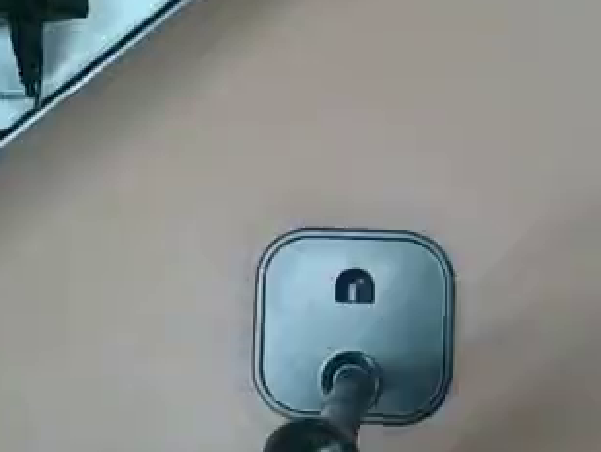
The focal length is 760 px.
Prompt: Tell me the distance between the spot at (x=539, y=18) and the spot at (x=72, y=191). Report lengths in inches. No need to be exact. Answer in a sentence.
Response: The 3D distance between the spot at (x=539, y=18) and the spot at (x=72, y=191) comes to 13 inches.

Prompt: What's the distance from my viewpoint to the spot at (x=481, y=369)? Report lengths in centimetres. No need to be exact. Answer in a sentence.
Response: The distance between the lens and the spot at (x=481, y=369) is 47 centimetres.

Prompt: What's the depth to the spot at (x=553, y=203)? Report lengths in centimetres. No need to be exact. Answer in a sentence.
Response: The camera sees the spot at (x=553, y=203) at a depth of 48 centimetres.

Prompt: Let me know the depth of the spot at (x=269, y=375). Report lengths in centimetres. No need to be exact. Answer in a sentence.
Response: In camera coordinates, the spot at (x=269, y=375) has a depth of 47 centimetres.

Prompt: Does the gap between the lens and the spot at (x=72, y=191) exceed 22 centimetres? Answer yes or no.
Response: yes

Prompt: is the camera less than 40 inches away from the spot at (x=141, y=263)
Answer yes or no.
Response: yes

